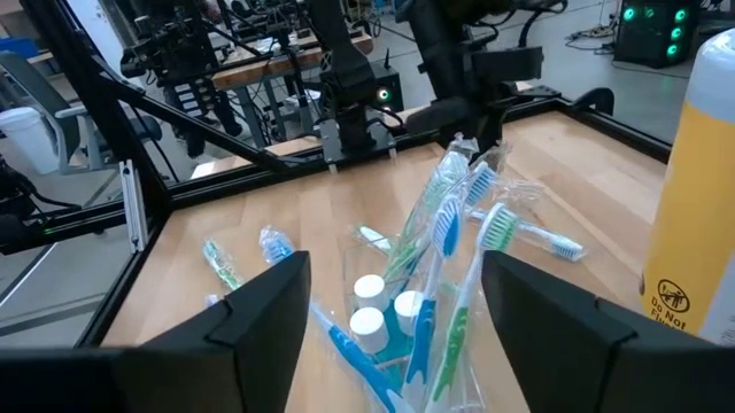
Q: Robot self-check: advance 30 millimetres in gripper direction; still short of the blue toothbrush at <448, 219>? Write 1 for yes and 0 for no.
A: 1
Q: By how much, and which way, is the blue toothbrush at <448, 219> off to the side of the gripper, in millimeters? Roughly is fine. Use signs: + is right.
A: 30
